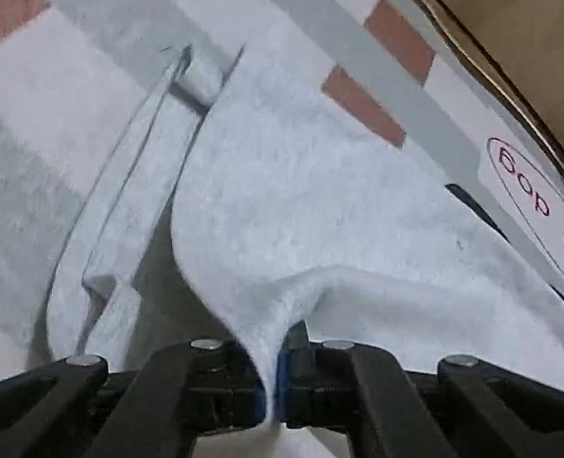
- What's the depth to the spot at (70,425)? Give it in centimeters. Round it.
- Approx. 8cm
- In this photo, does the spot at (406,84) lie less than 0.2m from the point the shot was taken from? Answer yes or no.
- No
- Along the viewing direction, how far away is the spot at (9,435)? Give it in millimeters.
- Approx. 68mm
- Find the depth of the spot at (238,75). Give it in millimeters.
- Approx. 281mm
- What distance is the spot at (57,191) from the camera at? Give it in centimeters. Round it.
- Approx. 22cm
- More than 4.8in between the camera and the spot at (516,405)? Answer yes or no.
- No
